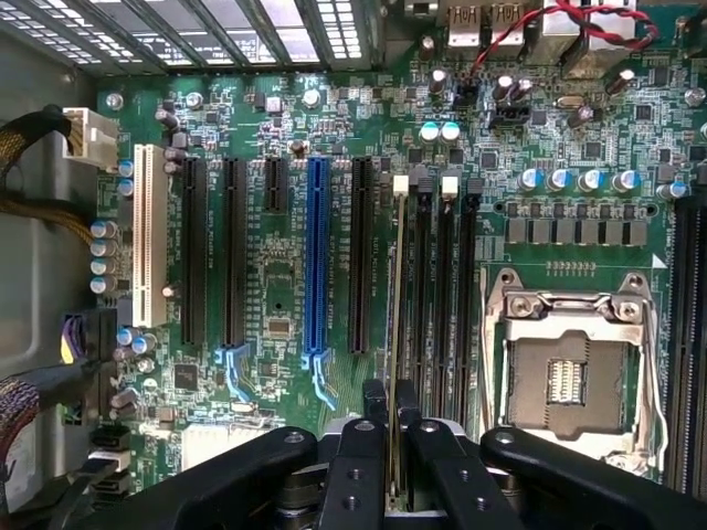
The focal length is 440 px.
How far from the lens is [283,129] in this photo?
8.22 inches

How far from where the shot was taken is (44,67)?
0.195 m

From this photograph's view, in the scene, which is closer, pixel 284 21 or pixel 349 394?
pixel 284 21

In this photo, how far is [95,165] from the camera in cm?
20.8

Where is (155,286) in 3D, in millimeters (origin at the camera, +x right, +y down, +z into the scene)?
(-94, 8, 205)

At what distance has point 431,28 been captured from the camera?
197 mm

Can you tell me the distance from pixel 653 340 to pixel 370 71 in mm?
176

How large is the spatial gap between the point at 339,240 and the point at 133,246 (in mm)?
105

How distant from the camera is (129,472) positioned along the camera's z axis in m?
0.223

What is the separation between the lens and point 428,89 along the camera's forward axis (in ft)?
0.660

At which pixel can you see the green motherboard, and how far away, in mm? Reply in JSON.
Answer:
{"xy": [276, 299], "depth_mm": 212}

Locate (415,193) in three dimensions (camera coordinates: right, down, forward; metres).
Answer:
(0.029, -0.035, 0.200)

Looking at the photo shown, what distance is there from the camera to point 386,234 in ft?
0.672

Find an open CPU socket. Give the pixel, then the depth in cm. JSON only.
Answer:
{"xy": [570, 370], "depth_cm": 19.6}

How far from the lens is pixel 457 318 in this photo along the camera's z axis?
20.0 centimetres

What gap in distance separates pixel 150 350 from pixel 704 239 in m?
0.263

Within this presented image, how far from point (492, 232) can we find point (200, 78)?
0.522 ft

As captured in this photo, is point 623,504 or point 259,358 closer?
point 623,504

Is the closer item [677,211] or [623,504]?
[623,504]

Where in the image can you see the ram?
(397, 299)
